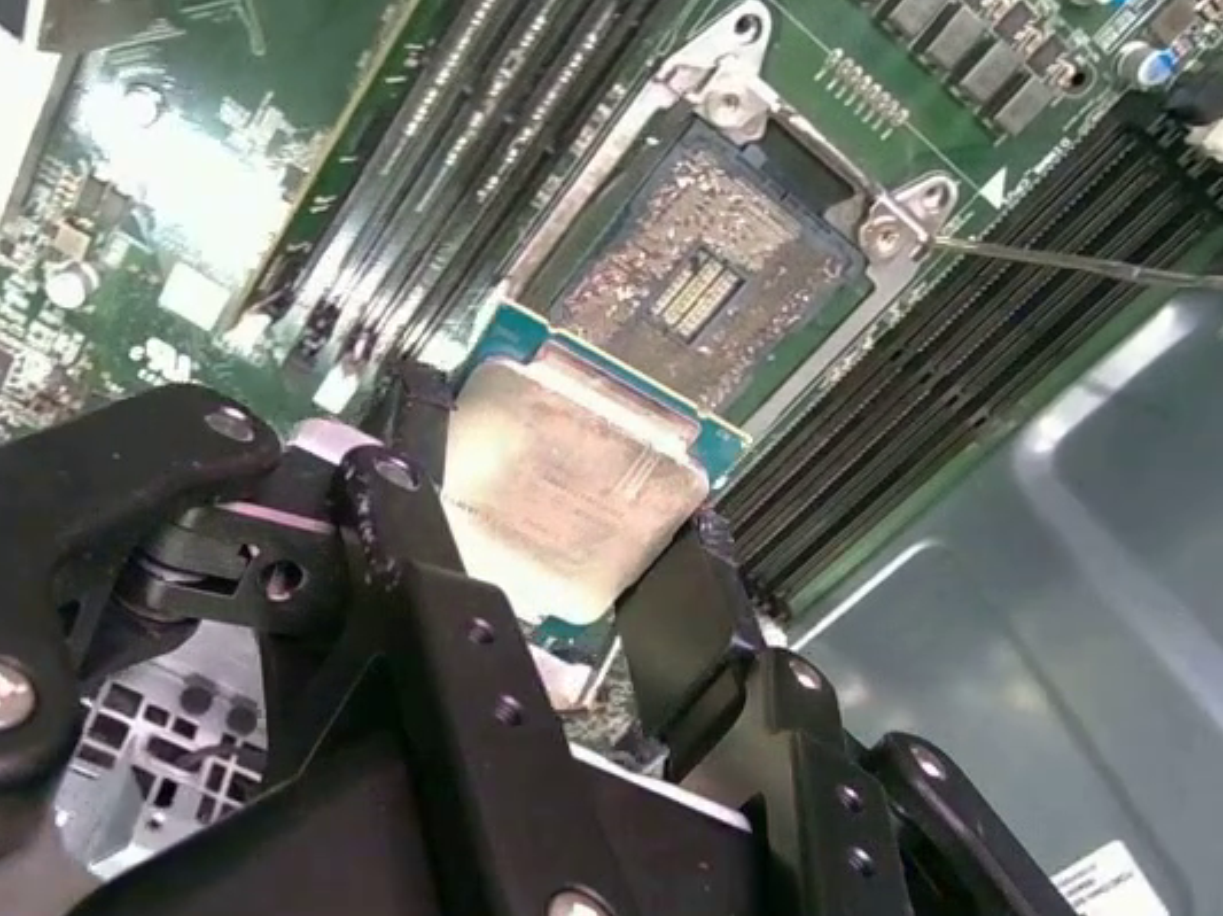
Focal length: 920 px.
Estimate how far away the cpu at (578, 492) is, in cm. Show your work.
Real size ≈ 4.1 cm
Edge pixels: (450, 419), (665, 542)
Size in the image = √((665 - 450)² + (542 - 419)²) = 248 px
Depth = focal length × real size / size in the image = 920 × 4.1 / 248 = 15.2 cm
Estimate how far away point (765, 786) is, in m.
0.097
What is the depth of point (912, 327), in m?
0.210
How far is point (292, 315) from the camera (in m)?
0.210
